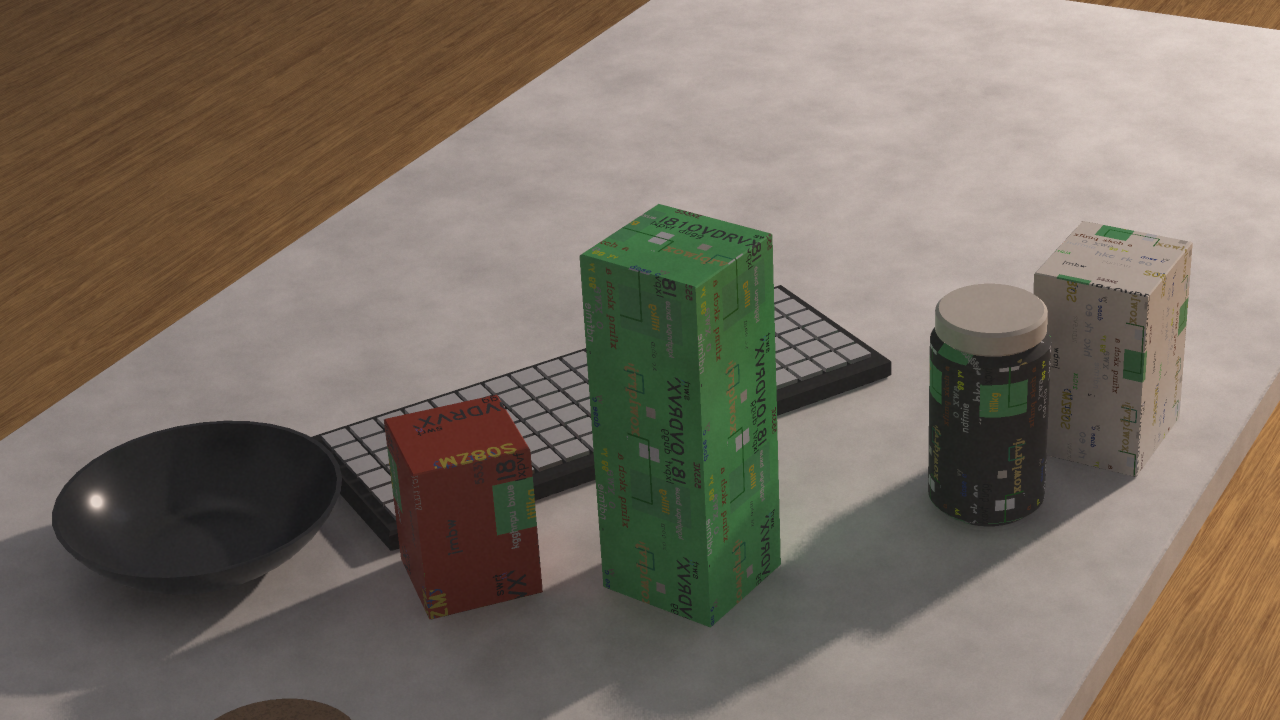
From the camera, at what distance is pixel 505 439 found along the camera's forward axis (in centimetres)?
125.8

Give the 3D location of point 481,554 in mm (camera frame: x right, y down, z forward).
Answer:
(-88, 108, 1270)

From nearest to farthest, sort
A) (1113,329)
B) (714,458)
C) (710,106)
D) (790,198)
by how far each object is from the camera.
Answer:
(714,458), (1113,329), (790,198), (710,106)

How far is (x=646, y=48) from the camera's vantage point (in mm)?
2008

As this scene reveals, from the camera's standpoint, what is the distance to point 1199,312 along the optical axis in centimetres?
154.1

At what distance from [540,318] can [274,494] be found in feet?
0.90

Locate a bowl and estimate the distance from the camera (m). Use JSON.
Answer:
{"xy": [198, 505], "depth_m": 1.387}

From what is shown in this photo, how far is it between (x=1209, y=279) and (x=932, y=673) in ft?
1.61

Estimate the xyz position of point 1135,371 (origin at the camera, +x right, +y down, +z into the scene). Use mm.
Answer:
(289, 7, 1334)

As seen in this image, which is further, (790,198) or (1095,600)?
(790,198)

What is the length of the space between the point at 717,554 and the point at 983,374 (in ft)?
0.59

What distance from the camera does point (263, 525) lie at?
1365 mm

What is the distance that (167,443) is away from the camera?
139.7 cm

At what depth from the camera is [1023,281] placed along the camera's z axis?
1.59 meters

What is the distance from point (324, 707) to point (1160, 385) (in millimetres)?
533

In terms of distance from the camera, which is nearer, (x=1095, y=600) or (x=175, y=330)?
(x=1095, y=600)

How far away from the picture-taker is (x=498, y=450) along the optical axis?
49.15 inches

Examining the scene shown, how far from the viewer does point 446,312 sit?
5.240 feet
